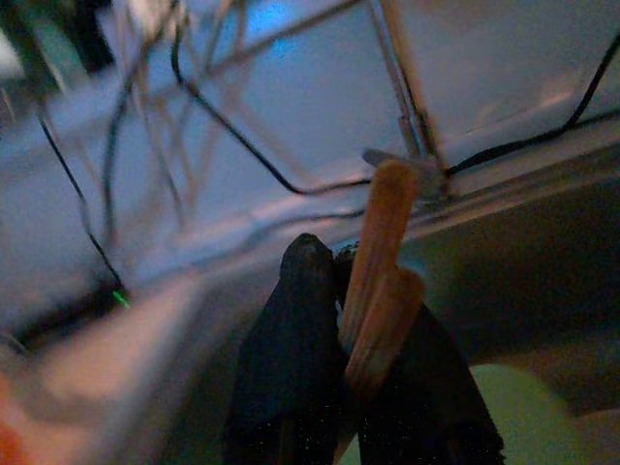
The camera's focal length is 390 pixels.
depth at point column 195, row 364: 12.3 inches
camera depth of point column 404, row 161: 13.9 inches
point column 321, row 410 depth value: 2.2 inches
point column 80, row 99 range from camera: 15.5 inches
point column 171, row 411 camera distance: 10.8 inches
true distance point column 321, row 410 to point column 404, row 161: 12.7 inches
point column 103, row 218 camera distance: 17.9 inches
